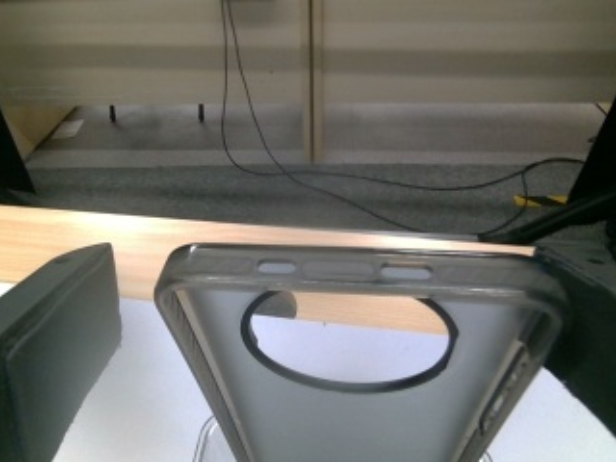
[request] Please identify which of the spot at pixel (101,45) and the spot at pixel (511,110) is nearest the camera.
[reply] The spot at pixel (101,45).
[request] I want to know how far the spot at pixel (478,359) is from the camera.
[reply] Approximately 0.08 m.
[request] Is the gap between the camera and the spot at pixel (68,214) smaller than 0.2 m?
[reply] No.
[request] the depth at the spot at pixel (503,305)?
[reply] Approximately 0.07 m.
